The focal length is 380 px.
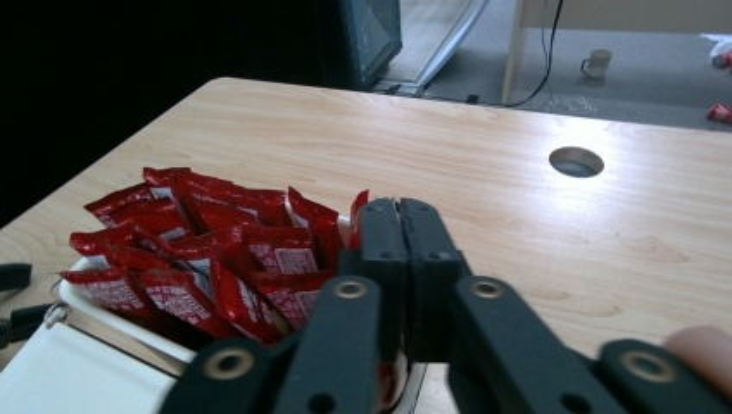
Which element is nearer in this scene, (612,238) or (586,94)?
(612,238)

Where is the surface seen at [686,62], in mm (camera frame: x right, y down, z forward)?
(1427, -640, 1658)

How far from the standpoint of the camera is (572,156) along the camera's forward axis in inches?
15.67

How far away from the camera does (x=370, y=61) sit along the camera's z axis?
1844 mm

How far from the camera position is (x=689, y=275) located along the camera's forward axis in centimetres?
27.5

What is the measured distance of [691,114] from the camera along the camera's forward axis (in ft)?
4.592

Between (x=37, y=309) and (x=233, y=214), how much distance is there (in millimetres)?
243

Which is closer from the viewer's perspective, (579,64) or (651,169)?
(651,169)

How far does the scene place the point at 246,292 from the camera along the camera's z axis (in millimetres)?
137

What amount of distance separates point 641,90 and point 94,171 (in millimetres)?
1898

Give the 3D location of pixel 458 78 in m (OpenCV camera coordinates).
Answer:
(0.446, -0.614, 1.794)

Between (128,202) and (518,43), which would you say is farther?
(518,43)

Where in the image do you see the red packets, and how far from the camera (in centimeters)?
[199, 250], 14.5 centimeters

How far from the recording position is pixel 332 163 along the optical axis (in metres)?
0.427

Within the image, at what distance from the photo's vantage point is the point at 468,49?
6.592ft

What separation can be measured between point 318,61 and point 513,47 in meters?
0.780

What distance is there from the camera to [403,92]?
1.751 m

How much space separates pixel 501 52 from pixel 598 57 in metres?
0.453
